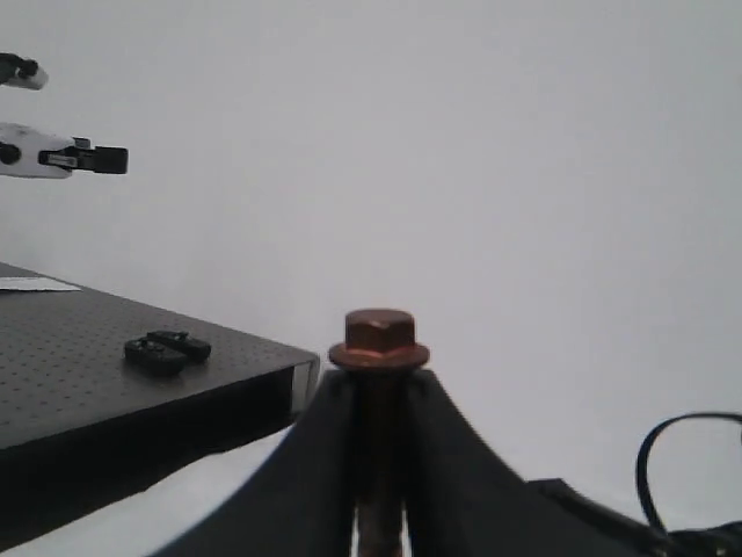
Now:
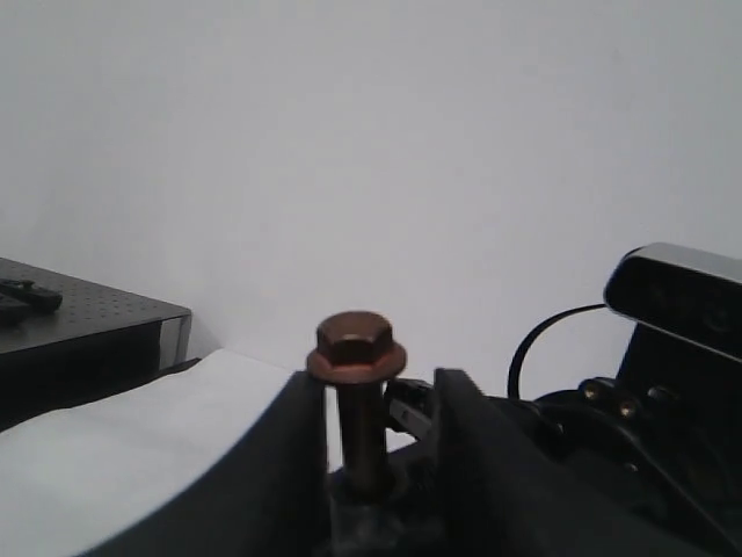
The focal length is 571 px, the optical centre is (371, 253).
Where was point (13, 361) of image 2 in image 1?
[176, 408]
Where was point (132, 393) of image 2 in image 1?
[273, 437]
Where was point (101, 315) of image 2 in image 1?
[243, 362]
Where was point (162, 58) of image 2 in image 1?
[291, 127]
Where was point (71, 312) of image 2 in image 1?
[218, 360]
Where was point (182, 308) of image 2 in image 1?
[310, 353]
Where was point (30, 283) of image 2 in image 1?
[185, 334]
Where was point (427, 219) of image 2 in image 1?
[545, 268]
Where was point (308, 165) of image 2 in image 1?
[425, 218]
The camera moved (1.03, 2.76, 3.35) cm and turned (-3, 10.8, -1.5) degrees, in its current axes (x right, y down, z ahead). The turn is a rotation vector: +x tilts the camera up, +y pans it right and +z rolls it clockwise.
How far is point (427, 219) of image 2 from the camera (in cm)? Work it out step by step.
In image 1: (545, 268)
Lens distortion: small
With the camera's turn undone = (545, 268) rotated by (3, -10.8, 1.5) degrees = (432, 241)
Shift in y = 241 − 219 = 22 px
Pixels from centre = 241 − 253 = -12 px
Depth = (focal length × move down − pixels from centre × move ahead) ÷ shift = (571 × 2.76 − (-12) × 3.35) ÷ 22 = (1575.96 − (-40.2)) ÷ 22 = 1616.16 ÷ 22 = 73.5 cm
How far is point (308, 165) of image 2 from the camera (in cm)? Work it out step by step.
In image 1: (425, 218)
Lens distortion: small
With the camera's turn undone = (425, 218) rotated by (3, -10.8, 1.5) degrees = (318, 188)
Shift in y = 188 − 165 = 23 px
Pixels from centre = 188 − 253 = -65 px
Depth = (focal length × move down − pixels from centre × move ahead) ÷ shift = (571 × 2.76 − (-65) × 3.35) ÷ 23 = (1575.96 − (-217.75)) ÷ 23 = 1793.71 ÷ 23 = 78.0 cm
